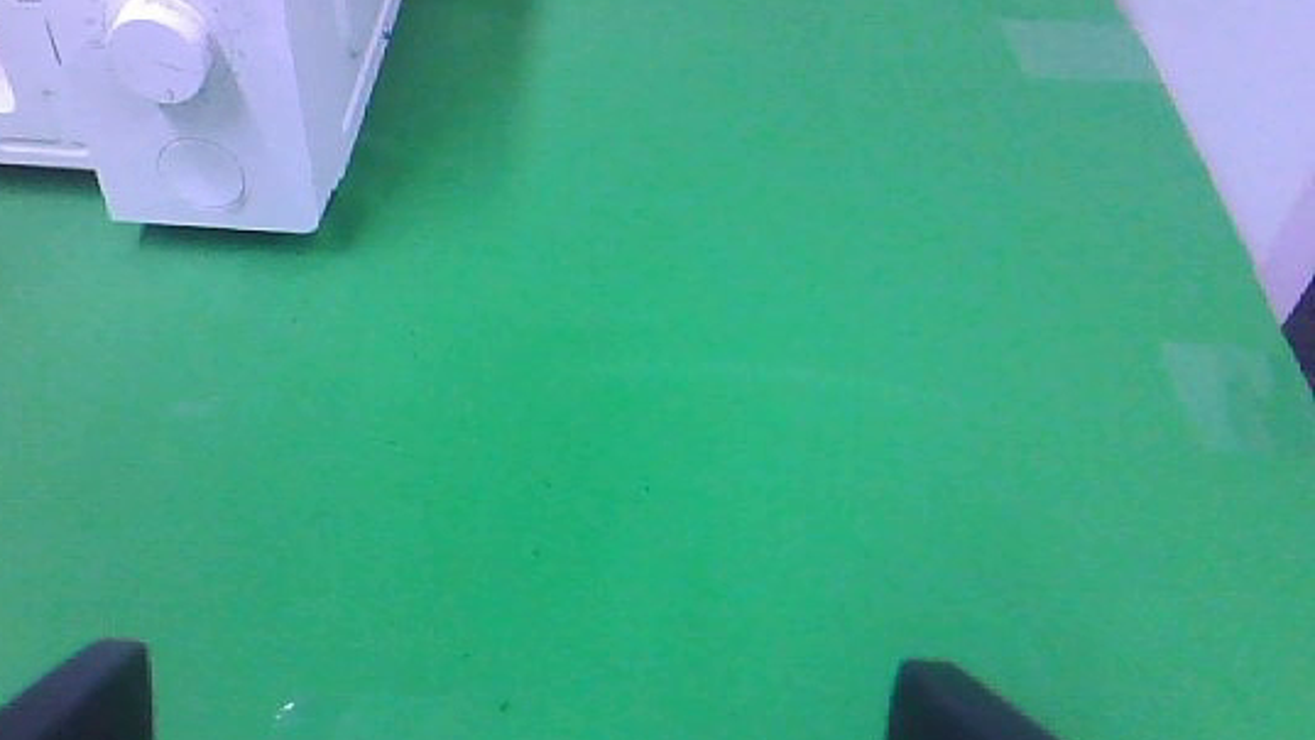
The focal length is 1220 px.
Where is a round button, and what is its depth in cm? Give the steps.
Position in the image: (157, 42)
Edges: (137, 95), (183, 3)
Apparent size = √((183 − 137)² + (95 − 3)²) = 103 px
Actual size ≈ 3.9 cm
Distance from the camera = focal length × actual size / apparent size = 1220 × 3.9 / 103 = 46.2 cm
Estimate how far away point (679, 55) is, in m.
0.64
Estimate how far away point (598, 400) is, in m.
0.48
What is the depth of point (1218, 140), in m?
0.60
